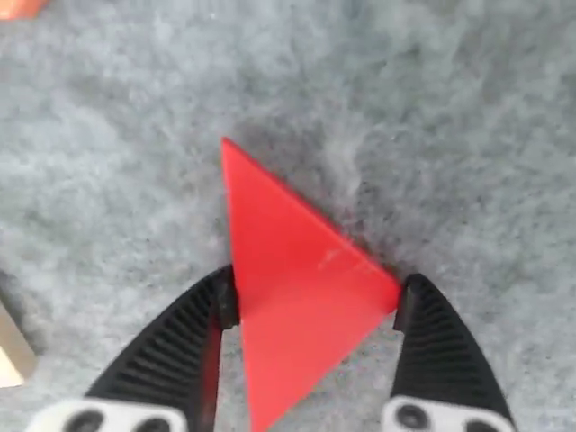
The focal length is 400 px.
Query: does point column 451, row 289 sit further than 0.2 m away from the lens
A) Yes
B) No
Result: B
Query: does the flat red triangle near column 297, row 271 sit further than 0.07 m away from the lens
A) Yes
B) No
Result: A
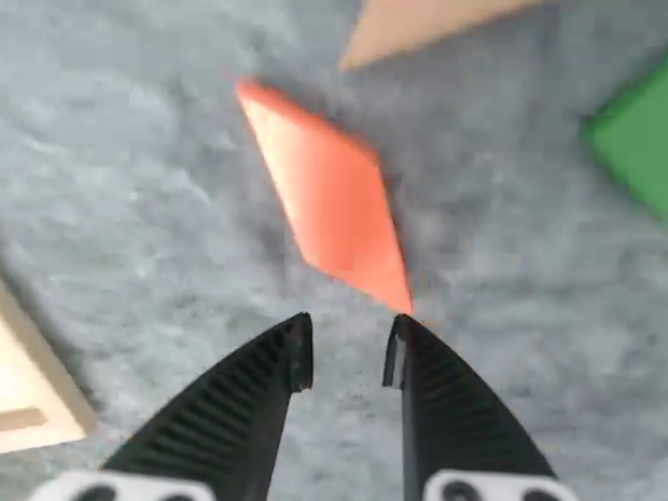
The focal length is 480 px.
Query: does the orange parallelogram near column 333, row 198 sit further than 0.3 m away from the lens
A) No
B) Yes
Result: A
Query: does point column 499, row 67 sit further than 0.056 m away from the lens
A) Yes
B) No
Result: A
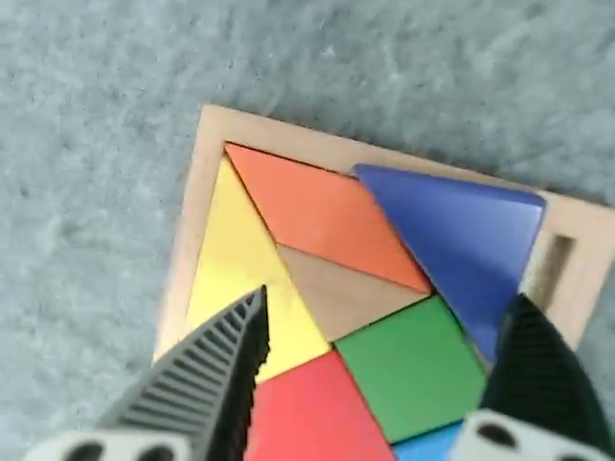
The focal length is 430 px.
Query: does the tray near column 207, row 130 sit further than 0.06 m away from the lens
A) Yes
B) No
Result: A
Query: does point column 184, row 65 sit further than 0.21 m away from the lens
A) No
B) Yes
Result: A
